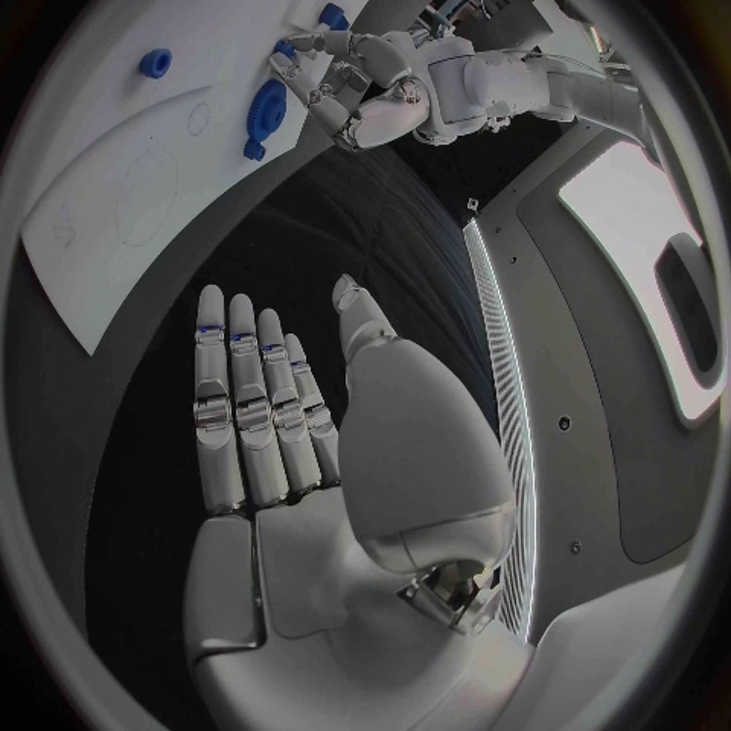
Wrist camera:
Depth to point <386, 242>, please. In m, please. A rough figure will do. Digits only.
1.1
Depth to point <439, 277>, please. In m, please. A rough figure will do. Digits only.
1.4
Depth to point <459, 244>, please. In m, please. A rough figure will do. Digits only.
2.3
Depth to point <507, 407>, please. In m, please. A rough figure will do. Digits only.
1.5
Depth to point <451, 329>, please. In m, please. A rough figure will do. Digits only.
1.3
